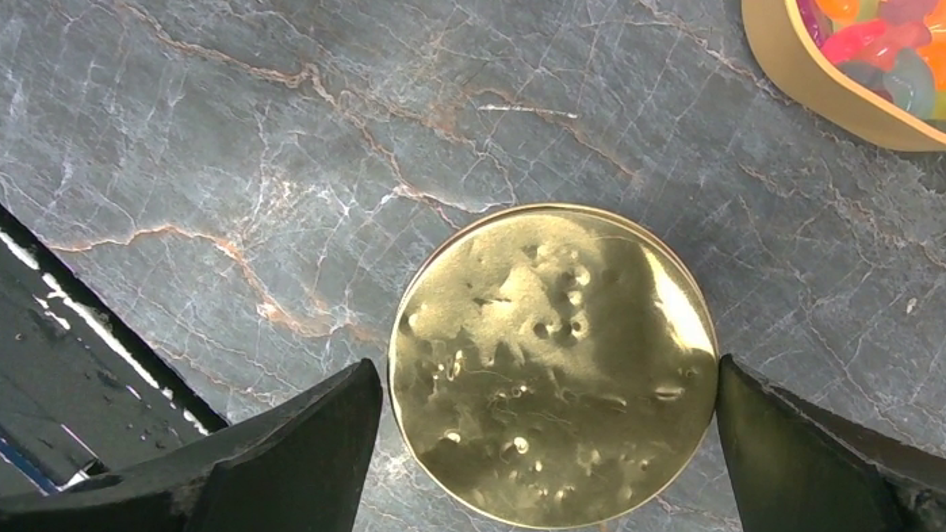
For the fingers to line up with the gold lid, the hand should shift 0.002 metres to the right.
